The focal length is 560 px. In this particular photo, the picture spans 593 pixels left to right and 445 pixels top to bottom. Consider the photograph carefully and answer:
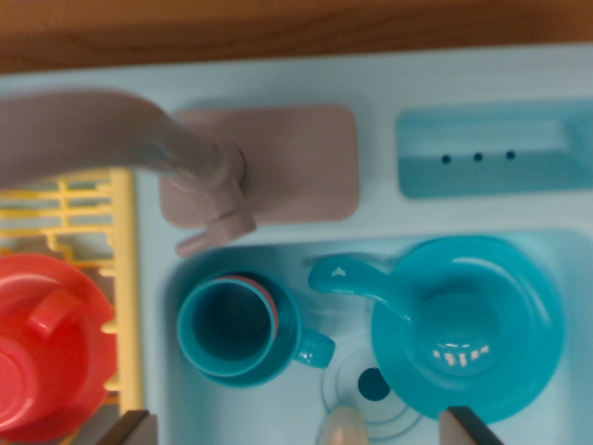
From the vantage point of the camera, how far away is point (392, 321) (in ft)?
0.980

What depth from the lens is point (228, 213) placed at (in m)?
0.200

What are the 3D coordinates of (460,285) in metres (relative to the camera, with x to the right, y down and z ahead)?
(0.085, 0.030, 0.302)

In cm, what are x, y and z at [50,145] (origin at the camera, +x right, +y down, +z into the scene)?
(-4.5, -1.5, 10.2)

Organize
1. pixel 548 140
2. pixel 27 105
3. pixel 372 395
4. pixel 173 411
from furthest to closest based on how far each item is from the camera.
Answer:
pixel 372 395 > pixel 548 140 > pixel 173 411 > pixel 27 105

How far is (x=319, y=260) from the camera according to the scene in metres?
0.311

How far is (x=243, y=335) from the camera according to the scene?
0.973 feet

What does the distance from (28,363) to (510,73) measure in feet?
0.832

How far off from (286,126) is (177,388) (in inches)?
5.20

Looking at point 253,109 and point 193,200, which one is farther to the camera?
point 253,109

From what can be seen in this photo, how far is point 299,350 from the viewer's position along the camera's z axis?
0.903ft

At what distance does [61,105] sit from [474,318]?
0.230m

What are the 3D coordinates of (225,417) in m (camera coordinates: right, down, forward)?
(-0.041, 0.104, 0.313)

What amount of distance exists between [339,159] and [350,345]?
123 mm

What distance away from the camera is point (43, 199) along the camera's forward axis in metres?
0.291

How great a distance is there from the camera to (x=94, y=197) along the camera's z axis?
0.288 meters

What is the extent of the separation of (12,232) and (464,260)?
23.4 cm

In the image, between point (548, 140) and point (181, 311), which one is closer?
point (181, 311)

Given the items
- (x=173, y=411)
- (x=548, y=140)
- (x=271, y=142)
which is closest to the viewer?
(x=271, y=142)

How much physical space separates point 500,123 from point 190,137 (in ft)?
0.596

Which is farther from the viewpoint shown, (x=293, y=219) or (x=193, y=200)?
(x=293, y=219)

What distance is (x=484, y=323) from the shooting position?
0.281m

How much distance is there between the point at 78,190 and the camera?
289 millimetres
